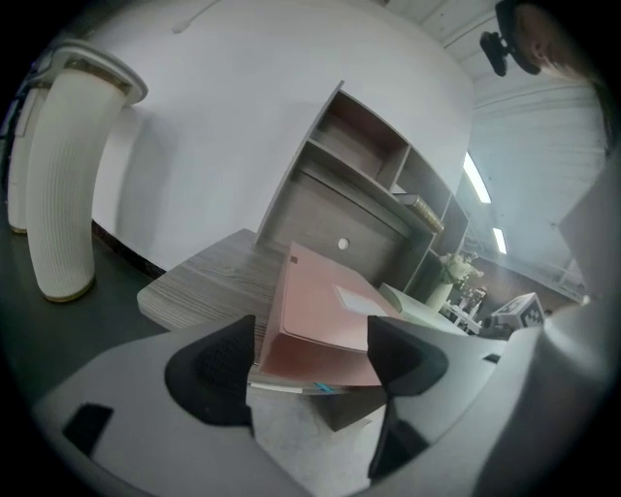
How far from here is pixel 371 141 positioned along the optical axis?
491 millimetres

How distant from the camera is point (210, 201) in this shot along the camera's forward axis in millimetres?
467

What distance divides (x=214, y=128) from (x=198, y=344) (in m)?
0.676

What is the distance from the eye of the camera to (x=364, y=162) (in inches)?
20.31

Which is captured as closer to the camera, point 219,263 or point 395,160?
point 219,263

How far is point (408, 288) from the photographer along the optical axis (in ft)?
2.440

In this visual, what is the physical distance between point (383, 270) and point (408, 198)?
0.364m

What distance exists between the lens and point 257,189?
1.604 ft

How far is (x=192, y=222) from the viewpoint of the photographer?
473mm

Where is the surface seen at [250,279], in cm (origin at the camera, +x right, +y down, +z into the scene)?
(-10.6, 5.2, 23.5)

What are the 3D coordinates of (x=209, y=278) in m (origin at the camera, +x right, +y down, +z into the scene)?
(-0.146, 0.042, 0.179)

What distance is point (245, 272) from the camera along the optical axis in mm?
245

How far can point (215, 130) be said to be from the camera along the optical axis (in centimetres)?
39.4

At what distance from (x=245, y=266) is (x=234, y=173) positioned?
393 mm

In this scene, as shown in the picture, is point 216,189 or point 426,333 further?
point 216,189

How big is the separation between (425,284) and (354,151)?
30.24 inches

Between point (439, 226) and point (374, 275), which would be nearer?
point (439, 226)

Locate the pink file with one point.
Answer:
(326, 319)
